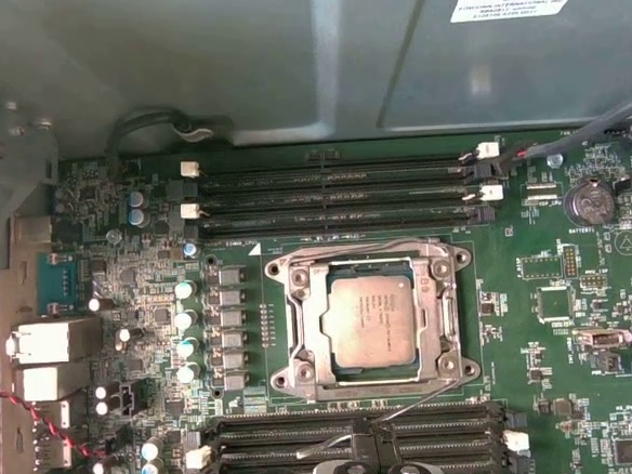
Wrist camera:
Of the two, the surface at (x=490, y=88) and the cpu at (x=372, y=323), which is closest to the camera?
The surface at (x=490, y=88) is nearer.

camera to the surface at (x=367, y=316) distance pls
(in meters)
The surface at (x=367, y=316) sits about 0.206m away.

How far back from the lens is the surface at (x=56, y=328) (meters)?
0.191m or so.

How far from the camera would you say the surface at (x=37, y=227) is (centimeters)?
Its depth is about 19.8cm.

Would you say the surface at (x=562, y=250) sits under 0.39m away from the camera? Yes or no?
yes

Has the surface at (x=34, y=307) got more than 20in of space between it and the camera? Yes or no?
no

